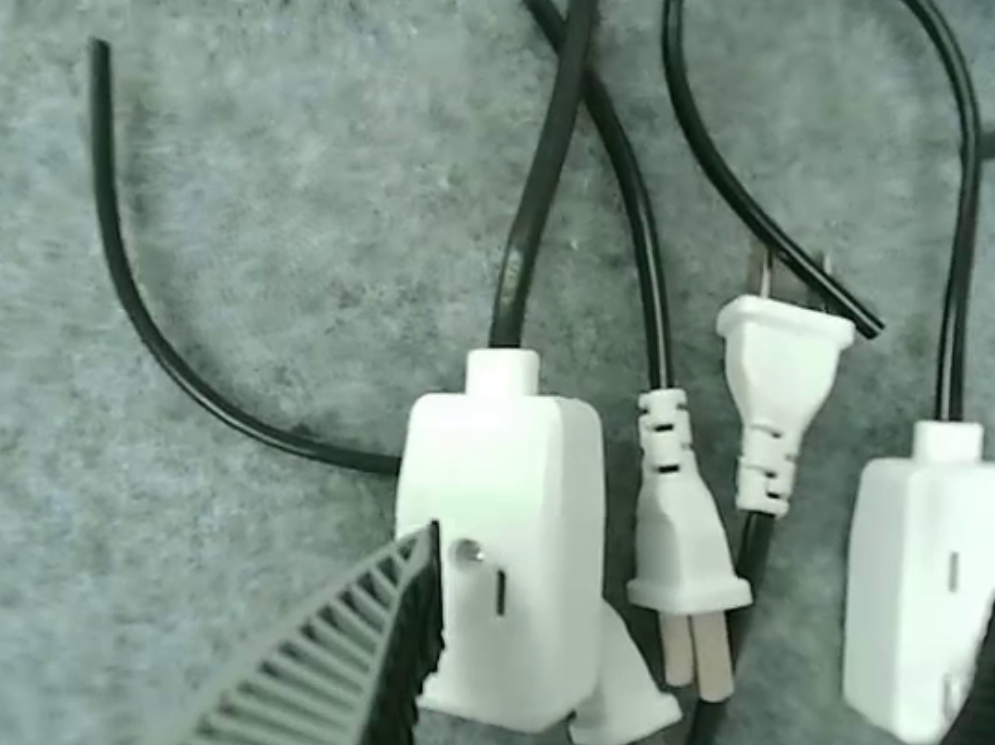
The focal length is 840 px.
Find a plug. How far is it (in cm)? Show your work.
Position in the image: (688, 582)
Edges: (637, 562), (725, 533)
Apparent size = sqrt((725 - 637)^2 + (562 - 533)^2) = 93 px
Physical size: about 1.6 cm
Depth = focal length * physical size / apparent size = 840 * 1.6 / 93 = 14.5 cm
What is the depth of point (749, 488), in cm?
14.2
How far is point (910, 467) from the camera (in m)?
0.141
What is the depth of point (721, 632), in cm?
13.9
